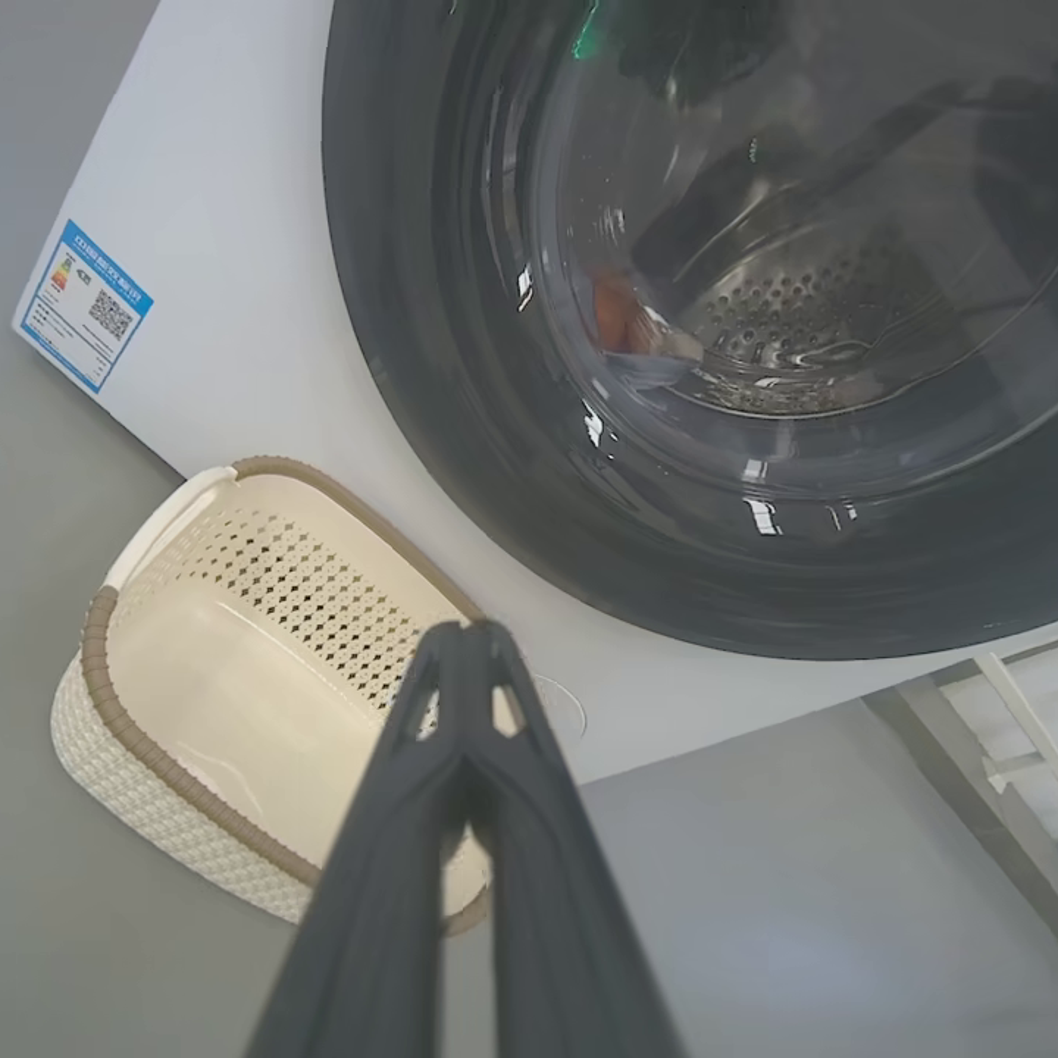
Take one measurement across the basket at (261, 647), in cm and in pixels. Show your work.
Physical size ≈ 23.1 cm
Endpoints: (148, 839), (352, 495)
Size in the image = √((352 - 148)² + (839 - 495)²) = 400 px
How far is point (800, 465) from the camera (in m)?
0.412
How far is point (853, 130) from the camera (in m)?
0.325
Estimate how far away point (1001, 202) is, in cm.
32.0
